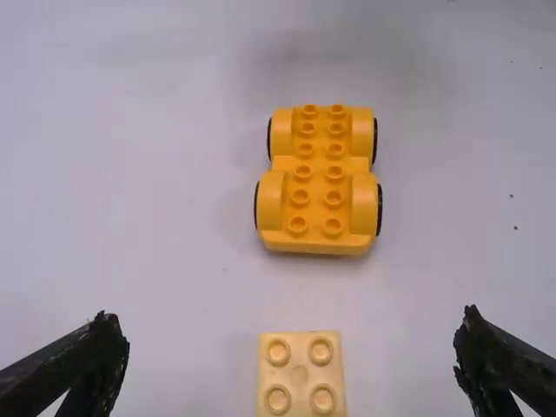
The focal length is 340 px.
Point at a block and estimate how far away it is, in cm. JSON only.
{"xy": [301, 376], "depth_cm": 12.1}
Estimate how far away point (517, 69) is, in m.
0.239
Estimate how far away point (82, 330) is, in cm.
8.0
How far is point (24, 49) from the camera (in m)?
0.315
